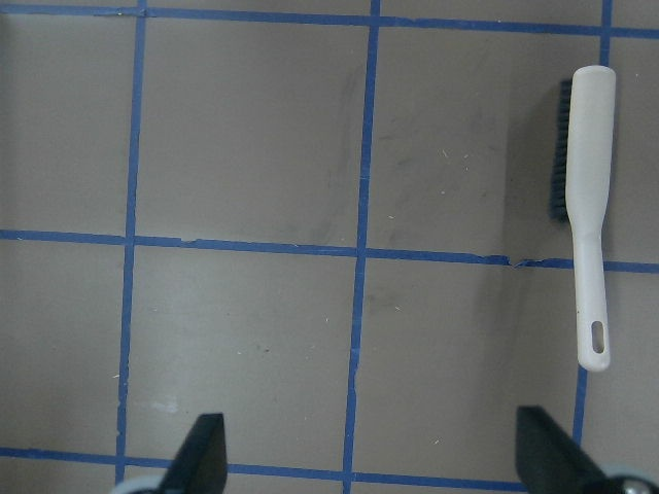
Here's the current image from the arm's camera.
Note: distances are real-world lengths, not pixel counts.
direct distance the spot at [2, 63]–the spot at [393, 54]: 41 centimeters
depth order the spot at [543, 453] vs the spot at [54, 474] - farther: The spot at [54, 474]
point-to-point distance the spot at [543, 453]–the spot at [315, 180]: 40 centimeters
the spot at [171, 238] to the spot at [501, 429] straight line: 40 centimeters
